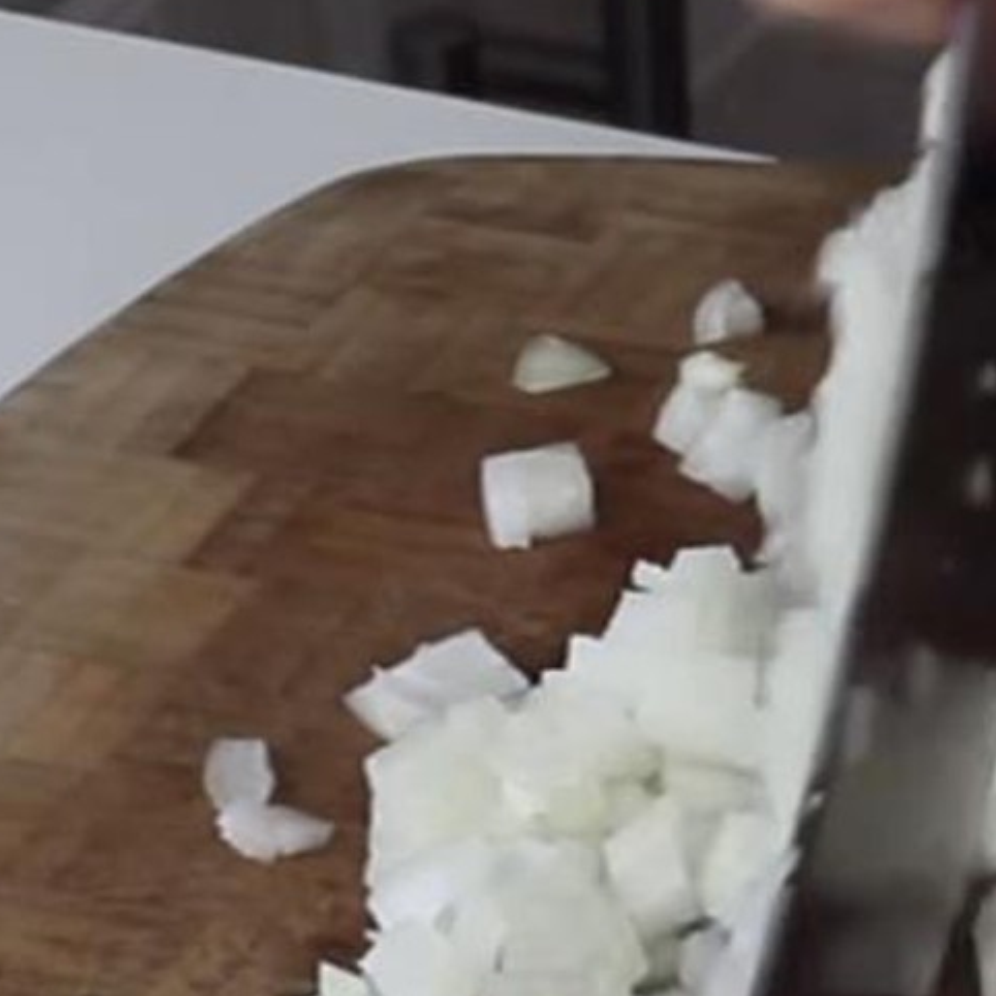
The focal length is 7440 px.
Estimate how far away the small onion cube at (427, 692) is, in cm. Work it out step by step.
Edge pixels: (351, 713), (509, 657)
True span ≈ 2.2 cm
Span in pixels = sqrt((509 - 351)^2 + (713 - 657)^2) = 168 px
Depth = focal length * true span / span in pixels = 7440 * 2.2 / 168 = 97.4 cm
